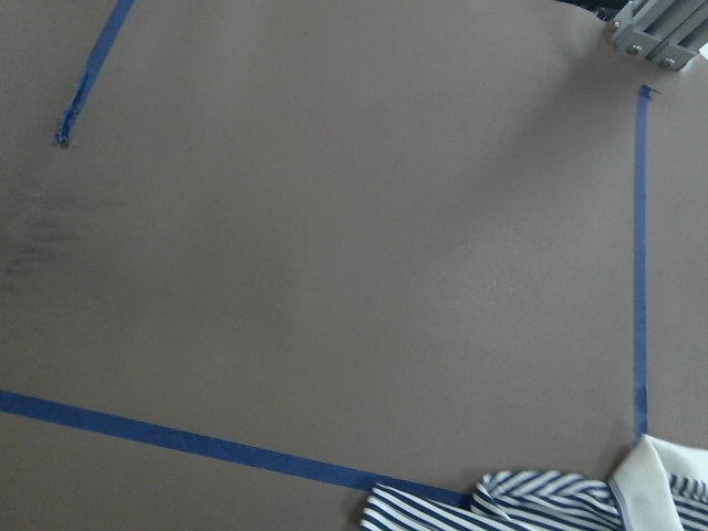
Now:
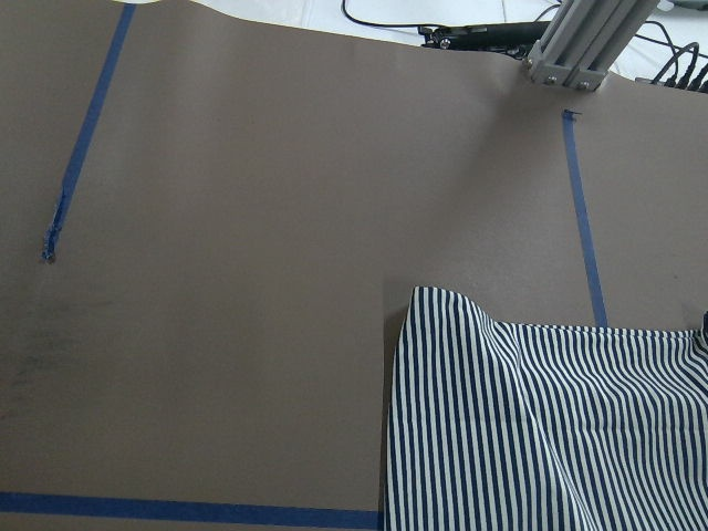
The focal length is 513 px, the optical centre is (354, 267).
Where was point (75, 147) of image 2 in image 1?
[106, 24]
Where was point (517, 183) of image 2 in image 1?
[578, 155]
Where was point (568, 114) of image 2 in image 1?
[645, 91]
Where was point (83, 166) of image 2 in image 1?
[112, 47]
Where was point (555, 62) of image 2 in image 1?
[645, 29]
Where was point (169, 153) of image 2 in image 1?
[209, 50]
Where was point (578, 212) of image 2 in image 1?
[636, 199]
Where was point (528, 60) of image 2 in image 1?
[614, 22]
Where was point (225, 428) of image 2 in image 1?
[228, 360]
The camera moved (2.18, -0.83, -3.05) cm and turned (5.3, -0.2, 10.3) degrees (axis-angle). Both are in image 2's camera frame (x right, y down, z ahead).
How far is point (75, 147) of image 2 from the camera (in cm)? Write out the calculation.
Match in image 1: (106, 24)
Lens distortion: small
Corrected for the turn = (106, 24) rotated by (-5.3, 0.2, -10.3) degrees = (83, 125)
Shift in y = 125 − 147 = -22 px
Pixels from centre = 125 − 267 = -142 px
Depth = (focal length × move down − pixels from centre × move ahead) ÷ shift = (513 × (-0.83) − (-142) × (-3.05)) ÷ (-22) = (-425.79 − 433.1) ÷ (-22) = -858.89 ÷ (-22) = 39.0 cm
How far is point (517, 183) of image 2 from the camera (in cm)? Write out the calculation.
Match in image 1: (578, 155)
Lens distortion: small
Corrected for the turn = (578, 155) rotated by (-5.3, 0.2, -10.3) degrees = (557, 166)
Shift in x = 557 − 517 = 40 px
Pixels from centre = 557 − 354 = 203 px
Depth = (focal length × move right − pixels from centre × move ahead) ÷ shift = (513 × 2.18 − 203 × (-3.05)) ÷ 40 = (1118.34 − (-619.15)) ÷ 40 = 1737.49 ÷ 40 = 43.4 cm
